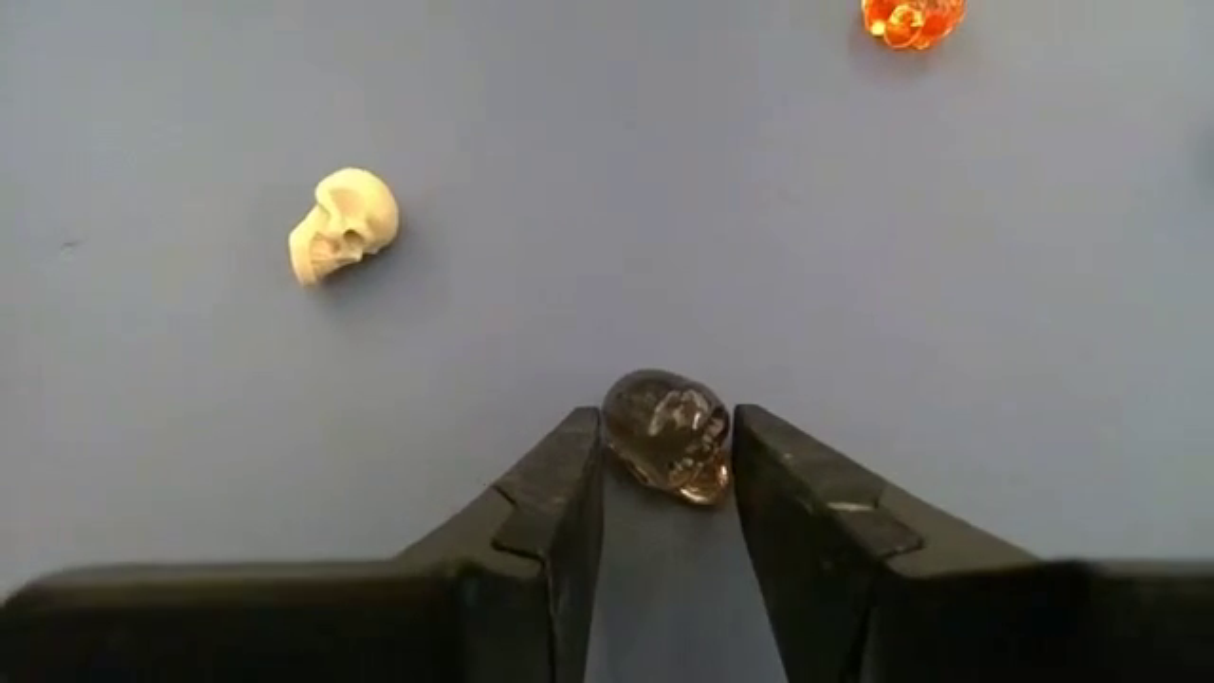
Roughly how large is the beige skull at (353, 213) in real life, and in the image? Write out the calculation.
Actual size ≈ 2.1 cm
Edges: (289, 246), (391, 195)
Apparent size = √((391 − 289)² + (246 − 195)²) = 114 px
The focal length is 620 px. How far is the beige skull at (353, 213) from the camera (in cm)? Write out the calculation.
Depth = focal length × actual size ÷ apparent size = 620 × 2.1 ÷ 114 = 11.4 cm
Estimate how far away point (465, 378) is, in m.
0.117
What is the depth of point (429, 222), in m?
0.131
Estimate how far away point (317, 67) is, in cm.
14.8
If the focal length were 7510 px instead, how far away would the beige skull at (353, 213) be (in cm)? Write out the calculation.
Depth = focal length × actual size ÷ apparent size = 7510 × 2.1 ÷ 114 = 138.3 cm
